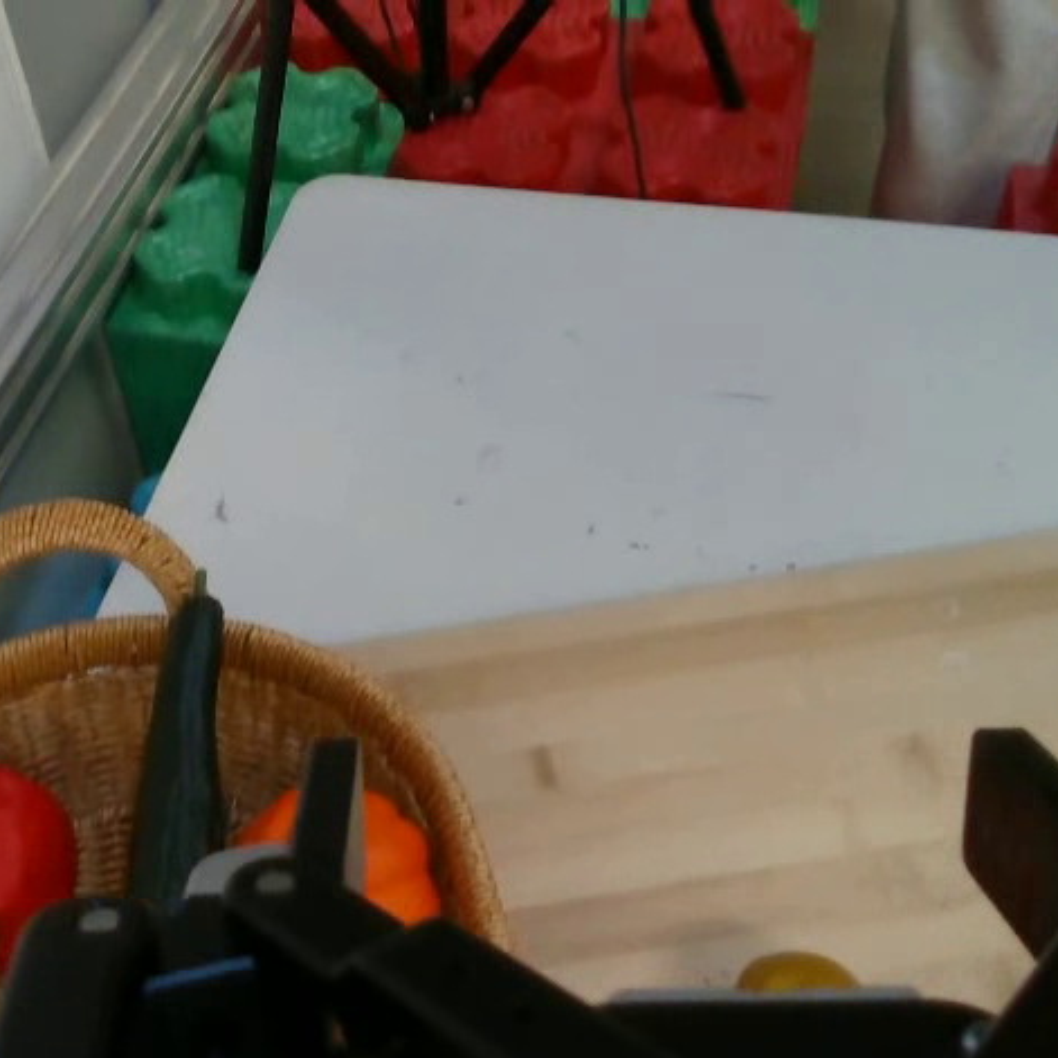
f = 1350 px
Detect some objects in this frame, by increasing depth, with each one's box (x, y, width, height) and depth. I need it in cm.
- orange pumpkin: [236, 788, 204, 137], 45.4 cm
- yellow round object: [737, 952, 121, 41], 45.5 cm
- dark green cucumber: [128, 571, 99, 339], 46.6 cm
- green plastic block: [106, 173, 191, 301], 88.8 cm
- green plastic block: [207, 65, 197, 119], 100.1 cm
- red plastic block: [393, 85, 178, 106], 106.0 cm
- red plastic block: [600, 94, 186, 115], 107.1 cm
- black tripod: [238, 0, 508, 274], 108.3 cm
- red plastic block: [629, 0, 182, 108], 116.9 cm

